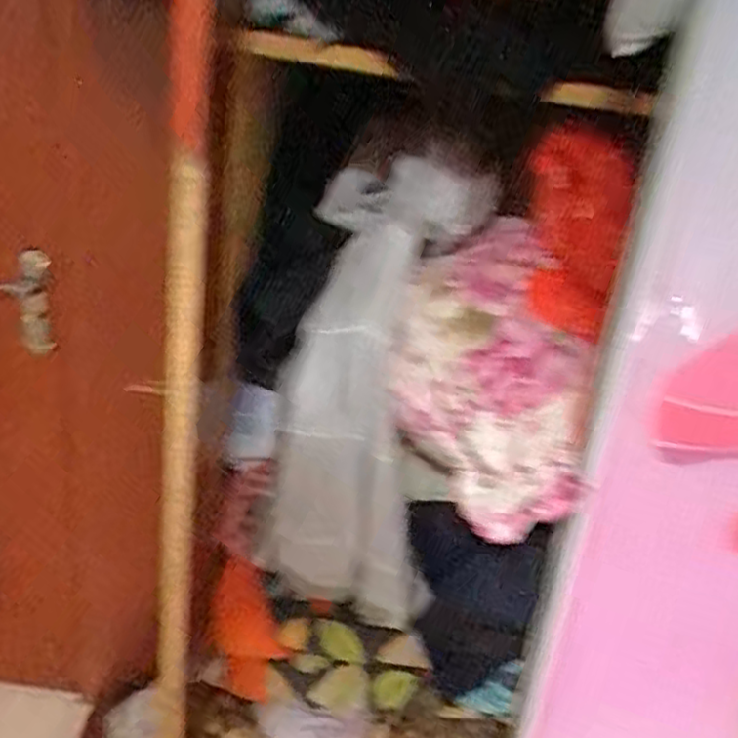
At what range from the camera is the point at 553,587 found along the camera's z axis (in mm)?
640

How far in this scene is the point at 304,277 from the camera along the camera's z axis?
0.754 metres

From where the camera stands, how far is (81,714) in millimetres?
1407

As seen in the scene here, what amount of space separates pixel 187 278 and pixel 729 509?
20.03 inches

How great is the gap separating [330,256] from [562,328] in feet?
0.832

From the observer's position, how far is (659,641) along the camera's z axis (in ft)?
2.286

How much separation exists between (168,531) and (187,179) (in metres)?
0.330

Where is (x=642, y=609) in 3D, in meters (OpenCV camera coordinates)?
(0.269, 0.237, 0.687)

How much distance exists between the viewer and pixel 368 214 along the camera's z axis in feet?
2.430

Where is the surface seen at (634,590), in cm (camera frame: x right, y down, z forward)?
(25.8, 21.5, 68.0)

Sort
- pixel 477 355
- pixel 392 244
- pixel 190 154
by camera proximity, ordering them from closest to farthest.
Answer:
pixel 190 154, pixel 477 355, pixel 392 244

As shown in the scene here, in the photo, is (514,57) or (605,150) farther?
(514,57)

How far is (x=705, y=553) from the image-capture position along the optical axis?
2.118 ft

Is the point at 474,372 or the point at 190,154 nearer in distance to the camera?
the point at 190,154

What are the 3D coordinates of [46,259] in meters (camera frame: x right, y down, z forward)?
(-0.514, -0.175, 1.113)

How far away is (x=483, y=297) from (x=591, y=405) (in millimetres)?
131

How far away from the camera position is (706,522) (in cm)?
62.9

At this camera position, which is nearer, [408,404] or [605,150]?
[605,150]

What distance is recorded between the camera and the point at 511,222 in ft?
2.262

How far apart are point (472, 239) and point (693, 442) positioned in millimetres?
263

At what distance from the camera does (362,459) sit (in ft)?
2.174

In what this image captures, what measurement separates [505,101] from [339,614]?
0.563m

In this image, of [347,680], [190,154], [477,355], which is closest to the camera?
[190,154]
